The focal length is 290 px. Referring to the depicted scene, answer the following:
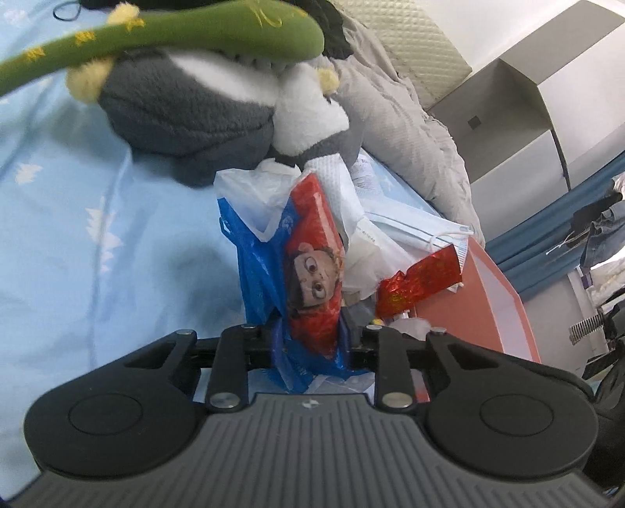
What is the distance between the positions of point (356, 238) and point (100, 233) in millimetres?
202

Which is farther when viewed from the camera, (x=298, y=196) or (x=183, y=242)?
(x=183, y=242)

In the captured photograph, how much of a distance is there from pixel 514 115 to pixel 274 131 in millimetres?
2104

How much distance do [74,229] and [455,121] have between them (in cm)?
221.7

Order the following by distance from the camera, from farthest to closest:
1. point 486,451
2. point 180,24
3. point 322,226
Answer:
point 180,24 > point 322,226 > point 486,451

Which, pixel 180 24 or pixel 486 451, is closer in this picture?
pixel 486 451

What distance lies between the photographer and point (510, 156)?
1513mm

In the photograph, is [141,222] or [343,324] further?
[141,222]

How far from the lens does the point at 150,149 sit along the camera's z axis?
0.196 m

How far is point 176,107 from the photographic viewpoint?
0.572ft

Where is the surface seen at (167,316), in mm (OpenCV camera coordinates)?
(-90, 44, 164)

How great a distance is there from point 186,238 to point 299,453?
188mm

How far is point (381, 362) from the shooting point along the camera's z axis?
0.256 ft

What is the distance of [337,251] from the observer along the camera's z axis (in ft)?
0.392

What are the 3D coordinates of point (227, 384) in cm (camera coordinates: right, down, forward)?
(-2.1, 3.5, 6.6)

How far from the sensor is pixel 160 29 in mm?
142

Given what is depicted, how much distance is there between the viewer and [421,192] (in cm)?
62.6

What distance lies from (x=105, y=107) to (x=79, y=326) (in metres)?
0.146

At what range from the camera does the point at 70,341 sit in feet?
0.371

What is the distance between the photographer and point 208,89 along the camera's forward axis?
0.184 meters

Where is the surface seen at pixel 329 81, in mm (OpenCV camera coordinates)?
(18, -168, 268)

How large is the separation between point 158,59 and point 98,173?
0.094m

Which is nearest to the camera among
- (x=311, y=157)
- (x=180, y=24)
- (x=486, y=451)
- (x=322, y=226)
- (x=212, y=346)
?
(x=486, y=451)
